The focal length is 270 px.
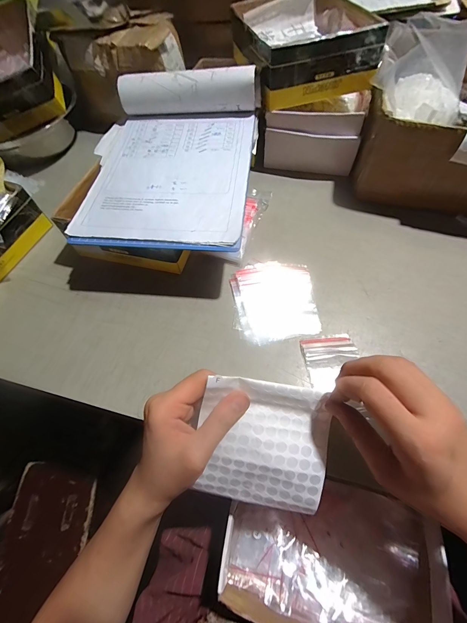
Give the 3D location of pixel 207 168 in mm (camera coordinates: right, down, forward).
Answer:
(-37, -202, 386)

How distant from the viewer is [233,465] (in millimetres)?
258

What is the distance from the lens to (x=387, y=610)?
0.30 metres

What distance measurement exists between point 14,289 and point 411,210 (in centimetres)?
62.9

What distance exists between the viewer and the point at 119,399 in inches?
12.28

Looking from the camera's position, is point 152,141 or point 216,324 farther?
point 152,141

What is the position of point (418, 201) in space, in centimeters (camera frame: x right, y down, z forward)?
(28.7, -17.1, 42.5)

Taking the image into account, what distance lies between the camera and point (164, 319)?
363mm

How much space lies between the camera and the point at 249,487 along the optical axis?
264mm

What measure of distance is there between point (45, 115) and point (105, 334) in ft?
1.46

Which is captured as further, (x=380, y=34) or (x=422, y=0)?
(x=422, y=0)

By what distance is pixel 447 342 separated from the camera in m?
0.32

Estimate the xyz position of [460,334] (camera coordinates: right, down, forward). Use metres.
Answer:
(0.273, 0.027, 0.328)

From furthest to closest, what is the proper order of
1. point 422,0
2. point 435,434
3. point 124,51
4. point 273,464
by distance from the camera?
point 422,0 → point 124,51 → point 273,464 → point 435,434

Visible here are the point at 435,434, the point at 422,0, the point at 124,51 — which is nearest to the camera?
the point at 435,434

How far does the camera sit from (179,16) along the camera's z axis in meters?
0.54

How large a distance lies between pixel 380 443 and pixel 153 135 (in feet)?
1.63

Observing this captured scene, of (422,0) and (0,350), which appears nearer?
(0,350)

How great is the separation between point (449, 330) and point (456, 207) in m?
0.21

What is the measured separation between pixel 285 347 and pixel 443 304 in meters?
0.21

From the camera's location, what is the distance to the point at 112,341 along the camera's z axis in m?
0.35

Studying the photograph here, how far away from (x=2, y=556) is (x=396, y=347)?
2.445ft

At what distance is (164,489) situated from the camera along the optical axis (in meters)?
0.23
